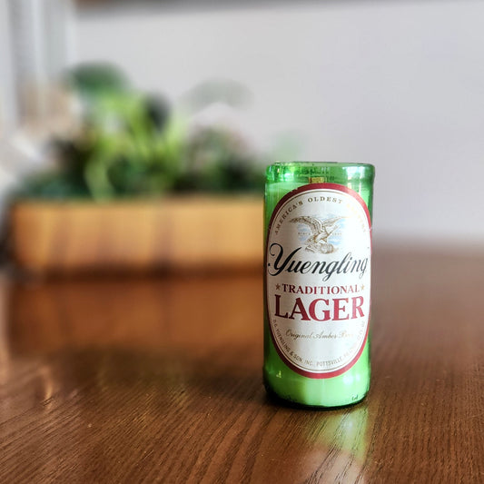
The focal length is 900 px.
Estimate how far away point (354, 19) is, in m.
1.269
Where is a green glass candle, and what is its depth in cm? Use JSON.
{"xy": [318, 281], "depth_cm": 51.1}
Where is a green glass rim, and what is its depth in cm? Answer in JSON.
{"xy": [321, 164], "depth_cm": 50.7}
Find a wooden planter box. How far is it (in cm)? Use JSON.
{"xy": [137, 234], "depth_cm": 100.9}
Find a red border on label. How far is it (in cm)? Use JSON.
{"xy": [270, 227], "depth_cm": 52.7}
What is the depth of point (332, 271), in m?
0.511
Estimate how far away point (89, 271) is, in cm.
101.5
